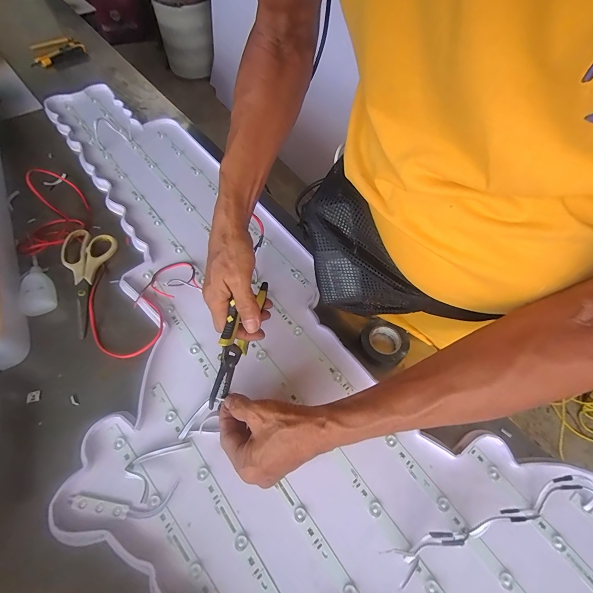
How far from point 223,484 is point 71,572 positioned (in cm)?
16.6

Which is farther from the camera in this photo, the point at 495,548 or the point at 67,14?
the point at 67,14

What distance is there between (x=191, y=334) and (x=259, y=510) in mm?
232

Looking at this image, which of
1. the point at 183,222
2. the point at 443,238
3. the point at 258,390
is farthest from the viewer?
the point at 183,222

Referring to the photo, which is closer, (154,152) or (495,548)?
(495,548)

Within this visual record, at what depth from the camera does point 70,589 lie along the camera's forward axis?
0.310 metres

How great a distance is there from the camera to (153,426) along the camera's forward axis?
37.9 cm

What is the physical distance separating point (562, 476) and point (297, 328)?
33.7 centimetres

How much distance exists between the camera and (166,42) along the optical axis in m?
2.223

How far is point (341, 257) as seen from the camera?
14.58 inches

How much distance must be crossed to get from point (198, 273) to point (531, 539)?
20.35 inches

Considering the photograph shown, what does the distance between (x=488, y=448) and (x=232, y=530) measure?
0.982 feet

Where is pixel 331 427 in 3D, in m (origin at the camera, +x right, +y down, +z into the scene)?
(0.031, 0.116, 0.284)

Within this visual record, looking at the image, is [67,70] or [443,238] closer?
[443,238]

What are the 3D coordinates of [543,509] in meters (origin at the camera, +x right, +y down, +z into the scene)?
(0.259, 0.223, 0.334)

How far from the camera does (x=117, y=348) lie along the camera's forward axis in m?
0.444

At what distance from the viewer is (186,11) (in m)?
2.149

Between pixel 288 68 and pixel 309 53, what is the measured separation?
0.039 m

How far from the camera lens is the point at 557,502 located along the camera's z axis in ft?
1.120

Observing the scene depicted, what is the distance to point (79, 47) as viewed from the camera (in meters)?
0.924

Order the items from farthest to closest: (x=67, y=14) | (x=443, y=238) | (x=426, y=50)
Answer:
(x=67, y=14) > (x=443, y=238) > (x=426, y=50)

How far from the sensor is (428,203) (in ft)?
0.858

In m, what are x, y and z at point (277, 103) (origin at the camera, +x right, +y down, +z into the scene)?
(-0.022, -0.223, 0.369)
